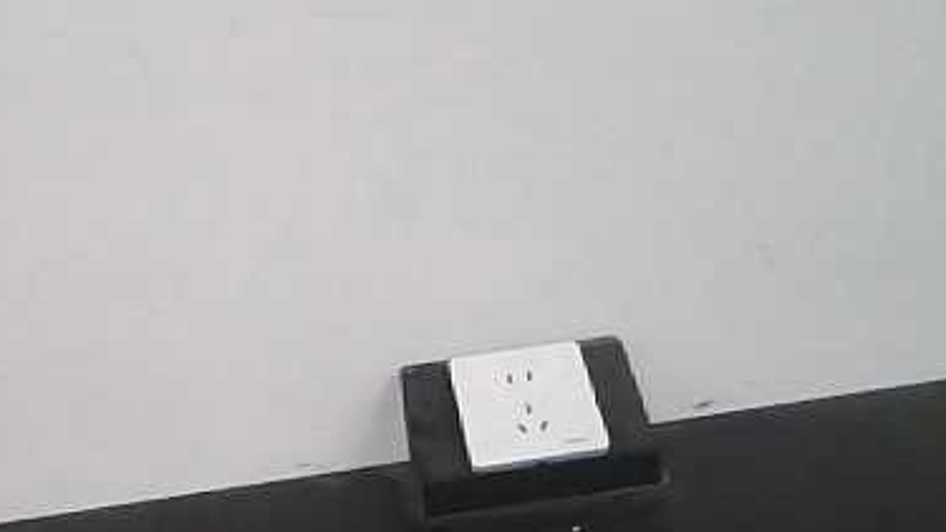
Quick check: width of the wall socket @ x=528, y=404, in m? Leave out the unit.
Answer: 0.09
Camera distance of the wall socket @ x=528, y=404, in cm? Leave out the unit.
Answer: 77
